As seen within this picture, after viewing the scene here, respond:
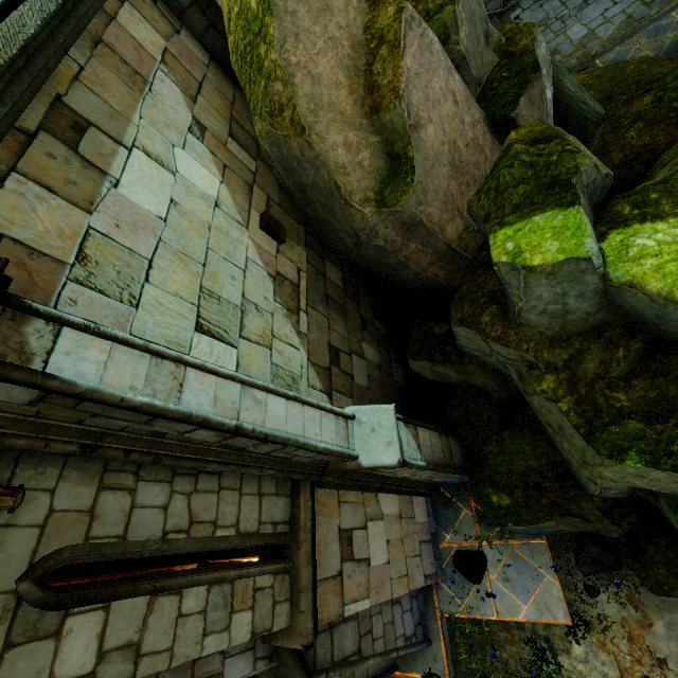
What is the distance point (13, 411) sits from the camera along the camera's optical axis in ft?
7.02

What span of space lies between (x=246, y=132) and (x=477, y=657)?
34.1ft

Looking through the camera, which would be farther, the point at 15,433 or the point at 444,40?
the point at 444,40

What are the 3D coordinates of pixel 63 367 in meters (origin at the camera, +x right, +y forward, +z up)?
(-1.71, 2.11, -0.17)

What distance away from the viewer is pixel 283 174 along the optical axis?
5398mm

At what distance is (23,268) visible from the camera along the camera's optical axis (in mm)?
2750

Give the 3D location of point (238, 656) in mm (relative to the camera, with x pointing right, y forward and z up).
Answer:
(-1054, 3568, -3340)

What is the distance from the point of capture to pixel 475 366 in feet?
19.1

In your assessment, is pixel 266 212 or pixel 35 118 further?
pixel 266 212

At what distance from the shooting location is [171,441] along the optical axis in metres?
2.89

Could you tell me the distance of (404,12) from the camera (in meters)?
4.27

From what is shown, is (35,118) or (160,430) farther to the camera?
(35,118)

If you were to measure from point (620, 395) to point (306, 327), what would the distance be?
14.2ft

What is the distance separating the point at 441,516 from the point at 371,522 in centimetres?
256

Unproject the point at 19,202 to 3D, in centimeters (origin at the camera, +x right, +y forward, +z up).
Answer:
(-272, 288, 116)

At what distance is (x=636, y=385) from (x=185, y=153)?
6.52 m

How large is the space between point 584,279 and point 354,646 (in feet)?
18.8

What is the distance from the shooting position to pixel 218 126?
5.68 m

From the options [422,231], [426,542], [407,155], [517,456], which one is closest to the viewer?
[407,155]

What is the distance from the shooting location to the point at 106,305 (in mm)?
3184

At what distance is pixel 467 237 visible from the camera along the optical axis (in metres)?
5.34

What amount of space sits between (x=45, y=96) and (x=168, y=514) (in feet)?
13.9

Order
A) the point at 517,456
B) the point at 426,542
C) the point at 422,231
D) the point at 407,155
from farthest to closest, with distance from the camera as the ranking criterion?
the point at 426,542 → the point at 517,456 → the point at 422,231 → the point at 407,155
